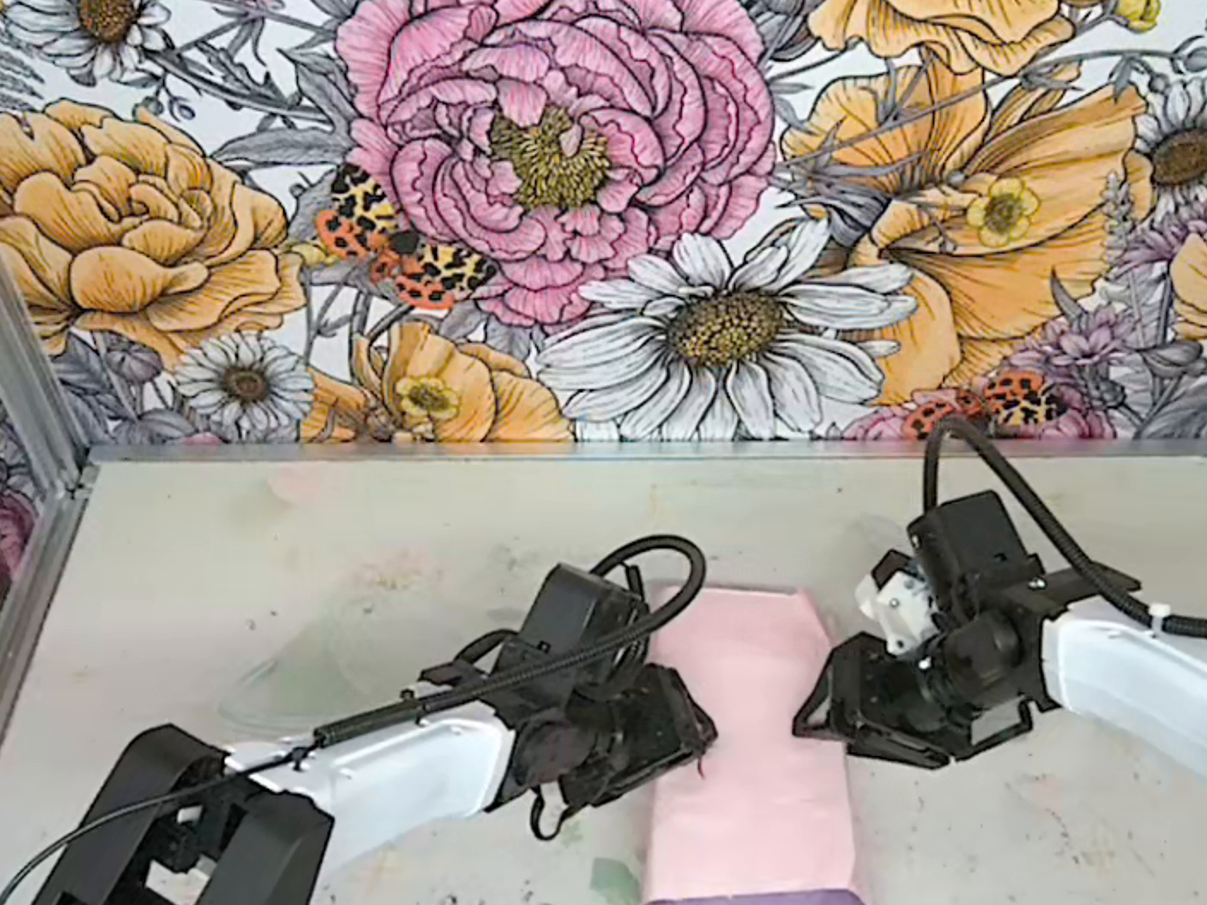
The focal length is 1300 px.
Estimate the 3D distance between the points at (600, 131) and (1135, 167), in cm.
43.8
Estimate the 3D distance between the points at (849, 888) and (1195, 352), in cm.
66.2
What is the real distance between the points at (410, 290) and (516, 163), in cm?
16.3
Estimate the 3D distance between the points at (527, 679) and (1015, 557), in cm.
30.7
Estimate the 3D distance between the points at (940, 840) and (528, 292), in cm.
58.1
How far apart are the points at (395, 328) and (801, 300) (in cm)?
36.8
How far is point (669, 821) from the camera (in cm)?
90.9
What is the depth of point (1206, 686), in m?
0.605
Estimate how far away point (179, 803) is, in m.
0.558
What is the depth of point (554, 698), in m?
0.769
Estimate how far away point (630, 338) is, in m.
1.193
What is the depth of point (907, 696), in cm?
85.2
